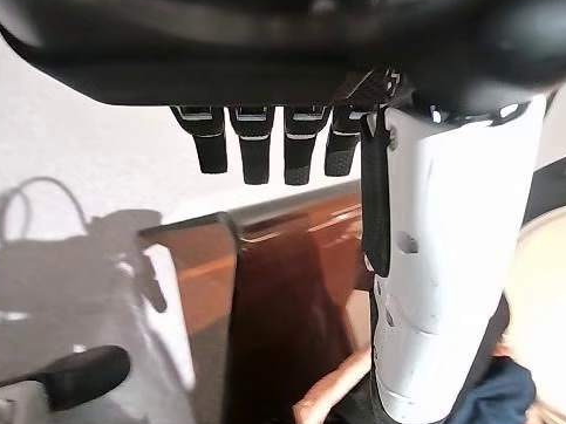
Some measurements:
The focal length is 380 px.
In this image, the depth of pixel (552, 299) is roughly 409 mm.
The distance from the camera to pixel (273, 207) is 321 mm.
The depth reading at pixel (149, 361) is 606 mm.
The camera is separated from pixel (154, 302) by 618 mm.
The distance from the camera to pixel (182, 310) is 637 mm.
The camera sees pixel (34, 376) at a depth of 507 mm.
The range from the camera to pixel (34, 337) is 537 mm.
